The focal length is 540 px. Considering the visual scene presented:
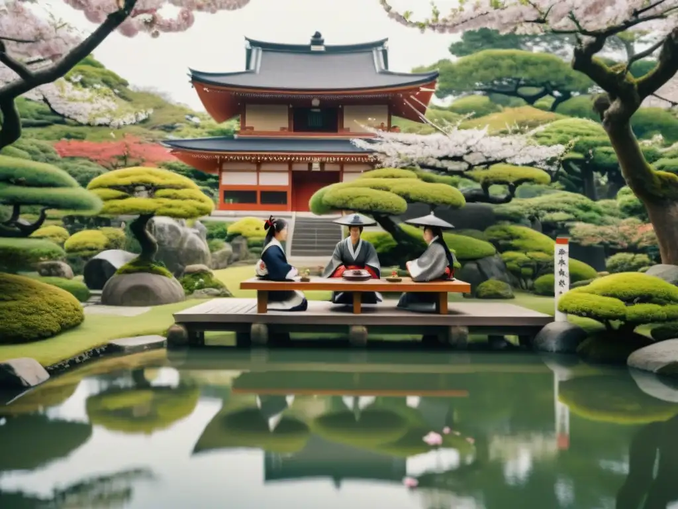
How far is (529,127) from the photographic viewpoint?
69.6 ft

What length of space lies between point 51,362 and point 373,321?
12.8 ft

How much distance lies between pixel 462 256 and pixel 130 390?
7778mm

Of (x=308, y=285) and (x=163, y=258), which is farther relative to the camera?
(x=163, y=258)

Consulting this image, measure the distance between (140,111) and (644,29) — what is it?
20.9 metres

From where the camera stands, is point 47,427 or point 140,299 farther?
point 140,299

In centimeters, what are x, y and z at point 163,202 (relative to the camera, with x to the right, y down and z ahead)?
(-320, -95, 976)

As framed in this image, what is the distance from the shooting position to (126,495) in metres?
3.13

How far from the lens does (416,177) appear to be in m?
11.5

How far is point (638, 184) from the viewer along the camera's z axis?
8875 mm

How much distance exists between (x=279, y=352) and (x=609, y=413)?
13.1 ft

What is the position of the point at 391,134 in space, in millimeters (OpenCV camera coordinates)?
(1337, -3036, 13609)

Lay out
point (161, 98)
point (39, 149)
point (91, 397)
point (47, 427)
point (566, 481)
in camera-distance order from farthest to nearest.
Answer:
1. point (161, 98)
2. point (39, 149)
3. point (91, 397)
4. point (47, 427)
5. point (566, 481)

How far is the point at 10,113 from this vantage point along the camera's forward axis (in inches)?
292

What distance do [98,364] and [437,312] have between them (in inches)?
174

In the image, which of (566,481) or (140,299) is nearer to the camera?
(566,481)

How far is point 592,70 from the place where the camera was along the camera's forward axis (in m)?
8.06

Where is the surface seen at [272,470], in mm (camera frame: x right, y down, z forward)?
(-429, 1391, 3457)

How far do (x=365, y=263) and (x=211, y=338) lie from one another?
262 centimetres

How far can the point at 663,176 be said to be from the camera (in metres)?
8.98

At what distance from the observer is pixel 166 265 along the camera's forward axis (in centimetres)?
1338

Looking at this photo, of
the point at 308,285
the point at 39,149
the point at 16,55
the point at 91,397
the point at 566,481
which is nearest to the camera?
the point at 566,481

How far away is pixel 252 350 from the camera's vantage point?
7266 millimetres
